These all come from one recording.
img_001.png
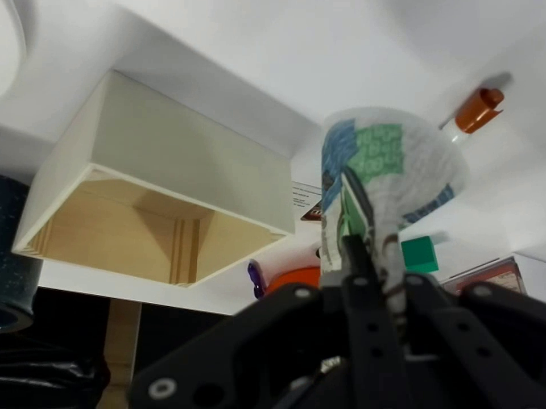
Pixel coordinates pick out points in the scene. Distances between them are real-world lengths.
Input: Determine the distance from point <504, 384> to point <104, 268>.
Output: Around 29.5 cm.
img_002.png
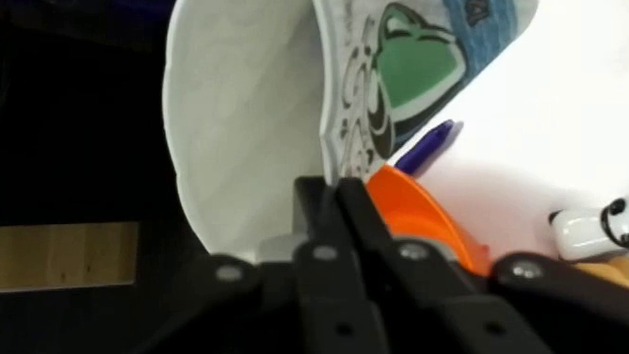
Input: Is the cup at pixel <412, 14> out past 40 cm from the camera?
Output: no
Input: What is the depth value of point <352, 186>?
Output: Roughly 16.4 cm.
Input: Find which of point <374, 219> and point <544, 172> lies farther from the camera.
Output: Looks like point <544, 172>.
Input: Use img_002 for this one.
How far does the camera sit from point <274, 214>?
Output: Point <274, 214> sits about 19.1 cm away.
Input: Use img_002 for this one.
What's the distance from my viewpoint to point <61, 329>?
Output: It's about 214.4 cm away.
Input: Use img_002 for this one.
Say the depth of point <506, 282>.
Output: Roughly 12.5 cm.
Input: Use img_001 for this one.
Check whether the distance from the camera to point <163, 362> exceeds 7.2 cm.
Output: yes
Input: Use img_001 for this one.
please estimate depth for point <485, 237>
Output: It's 43.3 cm away.
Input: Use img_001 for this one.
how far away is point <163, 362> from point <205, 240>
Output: Roughly 25.6 cm.
